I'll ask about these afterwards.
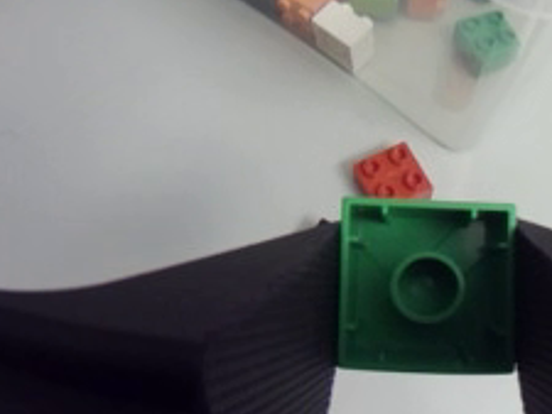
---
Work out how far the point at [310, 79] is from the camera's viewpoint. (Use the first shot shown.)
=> approx. 13.2 inches
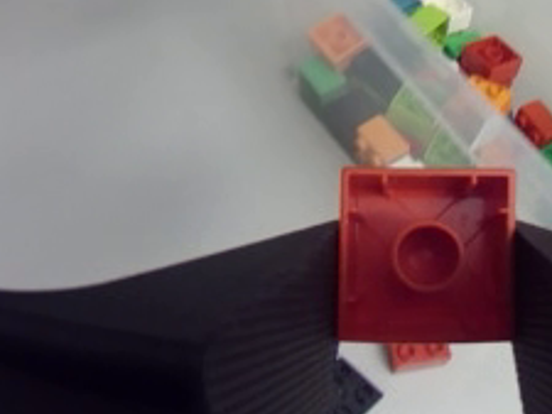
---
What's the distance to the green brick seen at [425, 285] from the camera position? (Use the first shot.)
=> approx. 3.7 inches
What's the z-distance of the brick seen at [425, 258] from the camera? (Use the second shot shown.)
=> approx. 3.8 inches
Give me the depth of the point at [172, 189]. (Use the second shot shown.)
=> approx. 14.7 inches
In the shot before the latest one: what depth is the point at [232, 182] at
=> approx. 12.6 inches
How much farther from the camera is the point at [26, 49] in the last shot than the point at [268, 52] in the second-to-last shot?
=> 4.0 inches
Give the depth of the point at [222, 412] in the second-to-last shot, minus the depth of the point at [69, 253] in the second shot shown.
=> -11.9 inches
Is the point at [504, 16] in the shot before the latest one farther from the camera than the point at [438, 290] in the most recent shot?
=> yes
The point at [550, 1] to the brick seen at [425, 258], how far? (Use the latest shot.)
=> approx. 11.9 inches
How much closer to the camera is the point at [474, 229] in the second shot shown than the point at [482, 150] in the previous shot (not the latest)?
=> 8.2 inches
